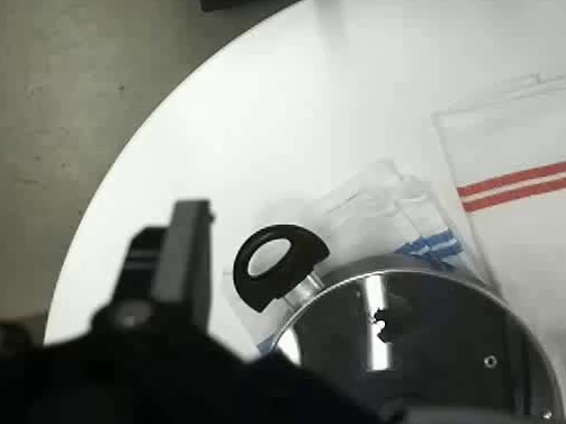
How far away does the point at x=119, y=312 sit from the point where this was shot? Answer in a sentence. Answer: Measured from the camera, the point at x=119, y=312 is 11.6 cm away.
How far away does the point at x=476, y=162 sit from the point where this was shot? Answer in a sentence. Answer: Measured from the camera, the point at x=476, y=162 is 76.1 cm away.
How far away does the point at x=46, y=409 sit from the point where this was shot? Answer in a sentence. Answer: Measured from the camera, the point at x=46, y=409 is 11.0 cm away.
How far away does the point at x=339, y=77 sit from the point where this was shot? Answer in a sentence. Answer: Measured from the camera, the point at x=339, y=77 is 77.0 cm away.
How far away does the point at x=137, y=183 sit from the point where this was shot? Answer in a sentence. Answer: Measured from the camera, the point at x=137, y=183 is 81.8 cm away.
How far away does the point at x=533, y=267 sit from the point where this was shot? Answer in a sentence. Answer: Measured from the camera, the point at x=533, y=267 is 77.2 cm away.
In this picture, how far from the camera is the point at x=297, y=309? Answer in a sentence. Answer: The point at x=297, y=309 is at a depth of 73.0 cm.
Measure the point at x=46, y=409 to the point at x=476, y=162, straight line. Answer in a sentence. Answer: Measured in 3D, the distance from the point at x=46, y=409 to the point at x=476, y=162 is 68.8 cm.
